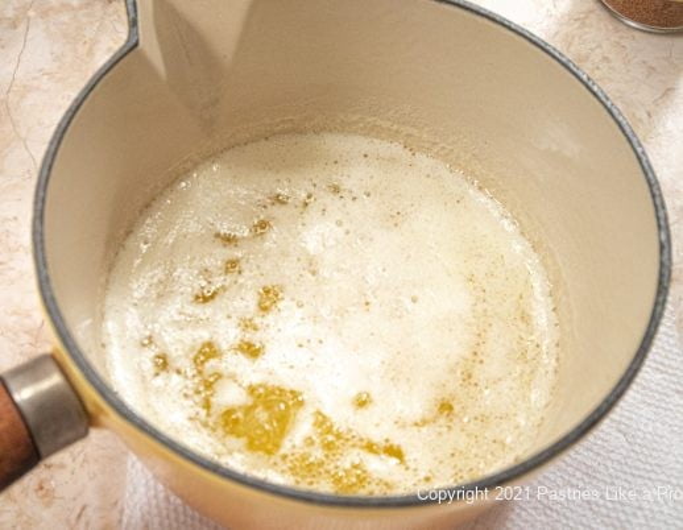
The melted butter seen at <336, 321> — depth? (in m) Format: JSON
Answer:
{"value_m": 0.382}
What's the distance between the melted butter seen at <336, 321> and the surface at <128, 189>? (in m) Format: JSON
Answer:
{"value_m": 0.071}
Let me know the depth of the surface at <562, 115>. (in m) Format: JSON
Answer:
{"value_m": 0.370}
please estimate depth for the surface at <128, 189>
(in m) Format: JSON
Answer:
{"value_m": 0.383}
what is distance of the surface at <330, 237> to the camera
(in m) Format: JSON
Answer:
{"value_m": 0.399}
Compute the depth of the surface at <276, 92> in camera coordinates. (in m) Format: JSON
Answer:
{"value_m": 0.406}
what is distance between the surface at <562, 115> and the surface at <276, 92>
(in m) Format: JSON
Answer:
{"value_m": 0.090}
